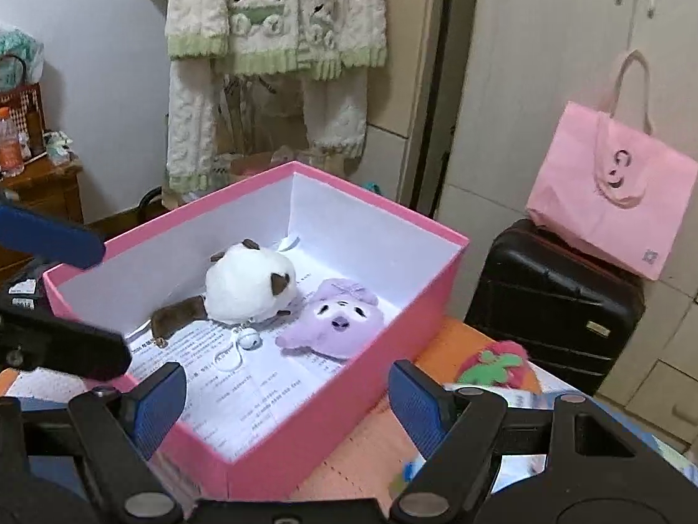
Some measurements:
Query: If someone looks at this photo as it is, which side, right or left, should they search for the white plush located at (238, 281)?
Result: left
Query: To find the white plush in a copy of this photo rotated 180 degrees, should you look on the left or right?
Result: right
